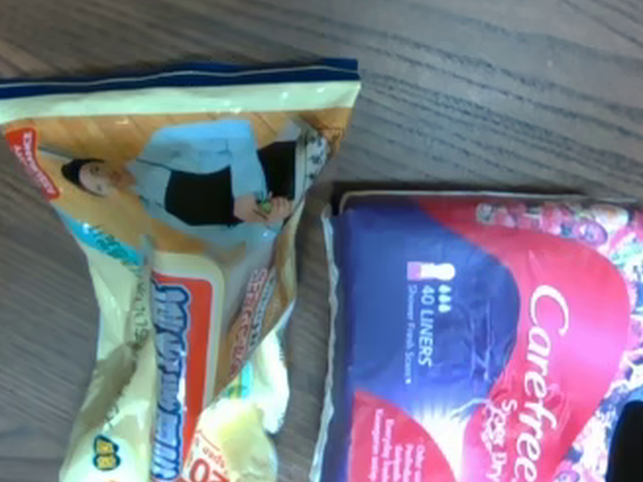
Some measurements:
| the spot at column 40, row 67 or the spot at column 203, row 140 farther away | The spot at column 40, row 67. |
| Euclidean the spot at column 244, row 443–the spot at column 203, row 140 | 13.1 centimeters. |
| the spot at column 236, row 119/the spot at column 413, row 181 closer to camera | The spot at column 236, row 119. |
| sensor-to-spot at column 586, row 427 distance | 24.9 centimeters. |
